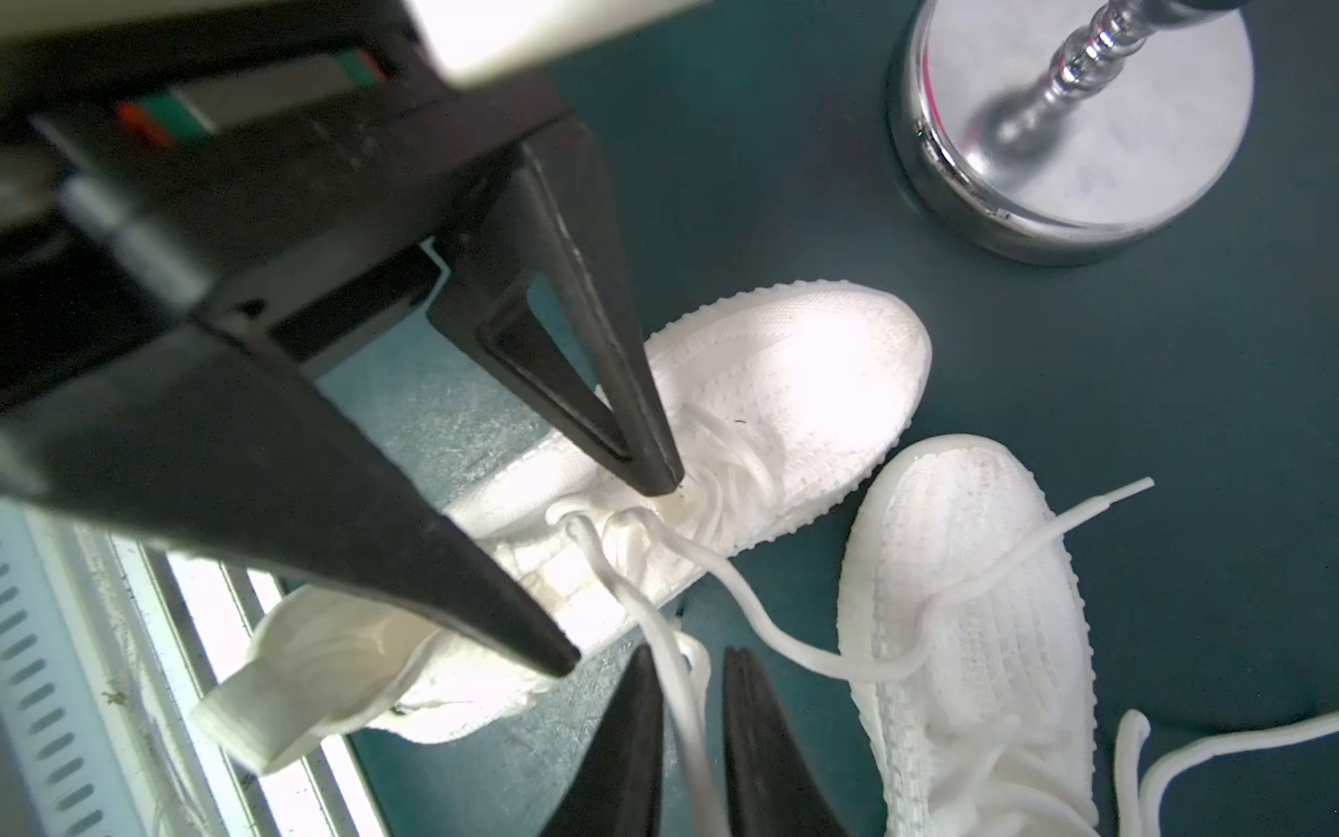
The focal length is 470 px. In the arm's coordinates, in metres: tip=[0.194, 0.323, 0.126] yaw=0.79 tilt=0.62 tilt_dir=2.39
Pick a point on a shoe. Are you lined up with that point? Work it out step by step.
Shoe: pixel (792, 370)
Going straight down, the gripper lands at: (682, 670)
Gap right in the image ≈ 0.041 m
Gap up in the image ≈ 0.077 m
Image right, in the arm's axes = (cos(yaw), sin(yaw)) = (cos(0.79), sin(0.79)) = (0.704, 0.710)
Image up, in the arm's axes = (-sin(yaw), cos(yaw)) = (-0.710, 0.704)
Move = gap right × image right + gap up × image up = 0.041 × (0.704, 0.710) + 0.077 × (-0.710, 0.704) = (-0.026, 0.083) m
Goal = tip + move = (0.194, 0.323) + (-0.026, 0.083) = (0.168, 0.406) m
Length of the move = √((-0.026)² + 0.083²) = 0.087 m
Lined up (within 0.02 m)? 0.087 ≥ 0.02, so no
